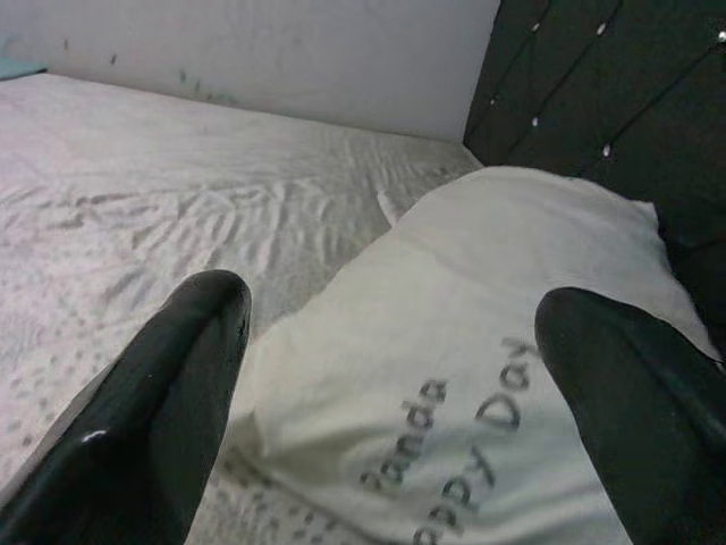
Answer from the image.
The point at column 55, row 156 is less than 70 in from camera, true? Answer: Yes.
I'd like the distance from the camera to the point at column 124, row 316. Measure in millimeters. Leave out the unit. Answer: 439
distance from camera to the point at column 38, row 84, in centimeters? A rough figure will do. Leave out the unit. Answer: 109
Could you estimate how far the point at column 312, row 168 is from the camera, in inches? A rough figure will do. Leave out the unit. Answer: 37
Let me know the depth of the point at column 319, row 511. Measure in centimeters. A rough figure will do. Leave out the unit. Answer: 30
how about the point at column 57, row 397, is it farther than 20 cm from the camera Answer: Yes.
